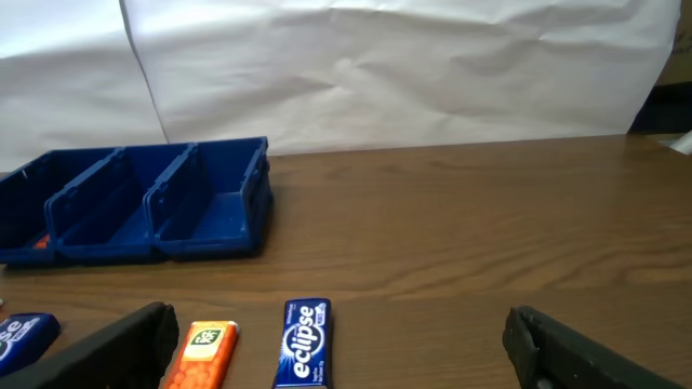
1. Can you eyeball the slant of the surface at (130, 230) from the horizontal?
1 degree
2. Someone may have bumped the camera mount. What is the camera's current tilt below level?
30 degrees
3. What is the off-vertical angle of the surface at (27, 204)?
2 degrees
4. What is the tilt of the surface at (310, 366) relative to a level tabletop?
7 degrees
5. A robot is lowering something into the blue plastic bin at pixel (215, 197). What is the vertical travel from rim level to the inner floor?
2.9 inches
